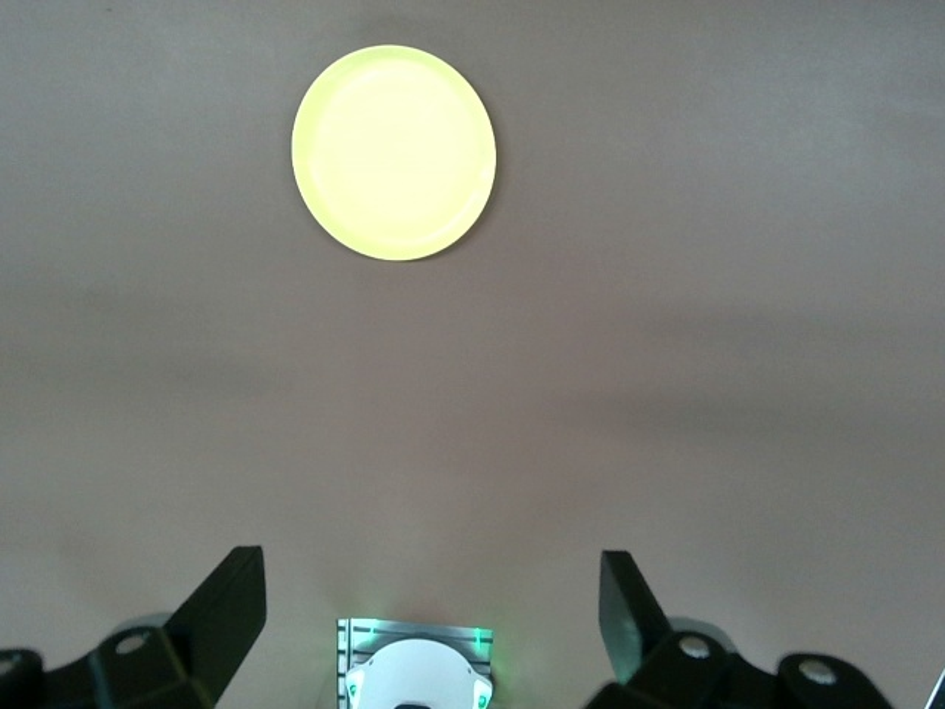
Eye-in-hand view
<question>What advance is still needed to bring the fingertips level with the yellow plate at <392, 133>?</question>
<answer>0.385 metres.</answer>
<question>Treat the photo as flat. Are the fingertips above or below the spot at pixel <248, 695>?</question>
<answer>Above.</answer>
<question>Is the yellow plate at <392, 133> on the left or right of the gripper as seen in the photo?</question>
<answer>Left.</answer>
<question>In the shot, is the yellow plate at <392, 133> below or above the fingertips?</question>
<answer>Above.</answer>
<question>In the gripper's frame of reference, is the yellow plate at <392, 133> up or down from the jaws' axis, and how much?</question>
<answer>Up by 0.220 metres.</answer>
